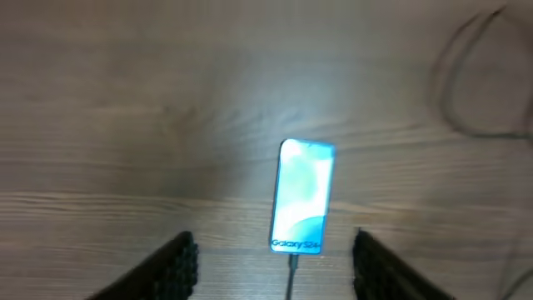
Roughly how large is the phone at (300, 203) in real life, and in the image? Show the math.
Real size ≈ 16.0 cm
Opposite edges: (294, 253), (308, 141)
Apparent size = √((308 − 294)² + (253 − 141)²) = 113 px
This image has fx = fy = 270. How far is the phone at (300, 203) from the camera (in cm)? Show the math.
Depth = focal length × real size ÷ apparent size = 270 × 16.0 ÷ 113 = 38.2 cm
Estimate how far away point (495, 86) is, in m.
0.42
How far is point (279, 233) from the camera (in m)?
0.38
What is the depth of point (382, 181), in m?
0.40
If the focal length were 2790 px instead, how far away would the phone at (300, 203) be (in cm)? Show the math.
Depth = focal length × real size ÷ apparent size = 2790 × 16.0 ÷ 113 = 395.0 cm
